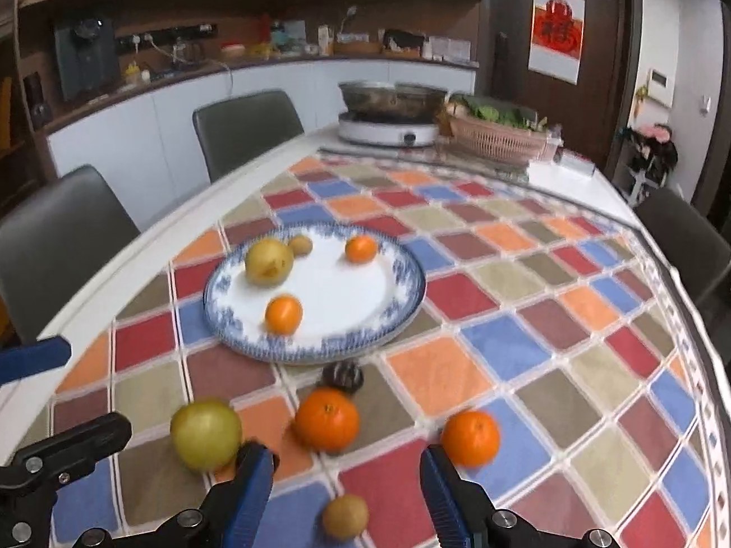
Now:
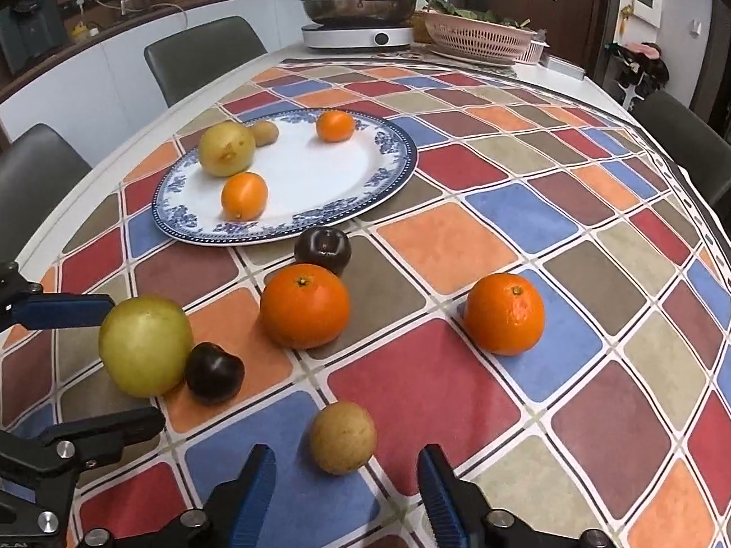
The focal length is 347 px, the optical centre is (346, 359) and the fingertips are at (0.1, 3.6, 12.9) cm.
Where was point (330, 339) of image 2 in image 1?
[343, 448]
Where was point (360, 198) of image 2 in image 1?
[375, 330]
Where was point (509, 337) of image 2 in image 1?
[470, 457]
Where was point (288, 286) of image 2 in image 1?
[316, 409]
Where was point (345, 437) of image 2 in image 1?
[347, 516]
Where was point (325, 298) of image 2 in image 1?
[342, 421]
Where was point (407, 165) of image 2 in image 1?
[415, 299]
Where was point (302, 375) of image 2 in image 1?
[320, 469]
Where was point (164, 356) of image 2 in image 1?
[222, 445]
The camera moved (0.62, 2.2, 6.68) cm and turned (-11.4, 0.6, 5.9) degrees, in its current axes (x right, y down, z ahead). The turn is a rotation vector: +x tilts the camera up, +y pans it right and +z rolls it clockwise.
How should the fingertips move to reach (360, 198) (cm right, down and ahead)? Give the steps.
Match in image 1: (375, 330)
Lens distortion: too large to triangulate
Depth ≈ 20.5 cm
Right of the camera ≈ 0.9 cm
Down from the camera ≈ -10.3 cm
From the fingertips = (right, down, depth) - fingertips = (0.9, -10.3, 20.5) - (0.1, 3.6, 12.9) = (0.8, -13.9, 7.6) cm
If I closed now, would that point be between the fingertips? no
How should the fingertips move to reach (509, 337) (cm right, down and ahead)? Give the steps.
Match in image 1: (470, 457)
Lens distortion: small
Corrected for the turn = (470, 457) rotated by (11.4, -0.6, -5.9) degrees = (468, 373)
Shift in x = 468 - 509 = -41 px
Pixels from centre = 468 - 346 = 122 px
Depth = (focal length · move right - pixels from centre · move ahead) / shift = (347 · 0.62 - 122 · 6.68) / (-41) = (215.14 - 814.96) / (-41) = -599.82 / (-41) = 14.6 cm
Right of the camera ≈ 7.4 cm
Down from the camera ≈ -1.0 cm
From the fingertips = (right, down, depth) - fingertips = (7.4, -1.0, 14.6) - (0.1, 3.6, 12.9) = (7.3, -4.6, 1.7) cm
If I closed now, would that point be between the fingertips? no
